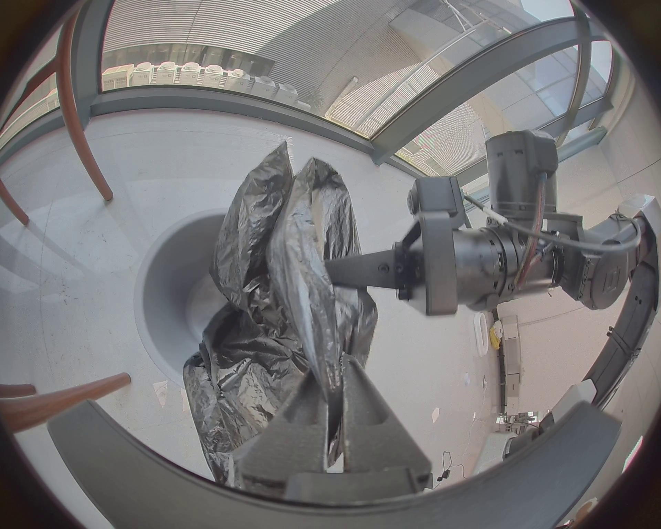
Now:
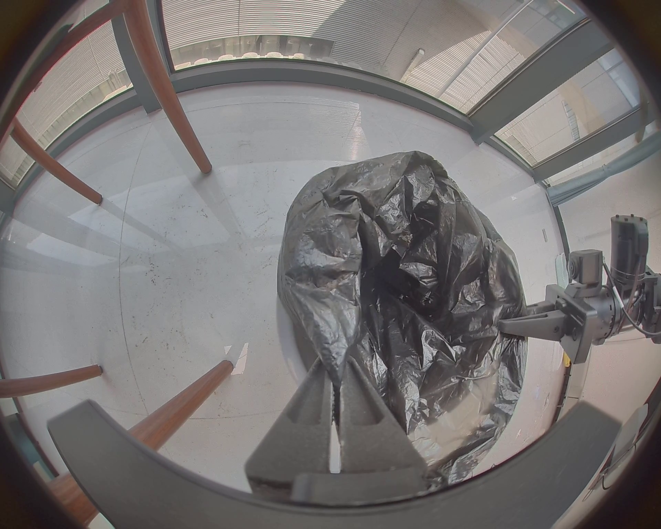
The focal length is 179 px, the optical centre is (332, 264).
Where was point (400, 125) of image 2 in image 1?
[294, 150]
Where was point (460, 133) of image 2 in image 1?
[363, 156]
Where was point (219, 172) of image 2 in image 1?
[118, 199]
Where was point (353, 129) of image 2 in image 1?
[243, 157]
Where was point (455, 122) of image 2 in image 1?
[359, 147]
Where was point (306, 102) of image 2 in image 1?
[205, 131]
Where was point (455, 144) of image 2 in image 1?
[351, 166]
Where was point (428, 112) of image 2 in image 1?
[329, 138]
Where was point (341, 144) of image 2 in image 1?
[228, 171]
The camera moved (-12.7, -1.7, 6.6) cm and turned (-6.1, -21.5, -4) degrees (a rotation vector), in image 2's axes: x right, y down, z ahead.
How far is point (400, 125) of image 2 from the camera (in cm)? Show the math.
In image 1: (294, 150)
Lens distortion: too large to triangulate
Depth ≈ 51.1 cm
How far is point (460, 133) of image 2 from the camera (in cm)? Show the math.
In image 1: (363, 156)
Lens distortion: too large to triangulate
Depth ≈ 65.6 cm
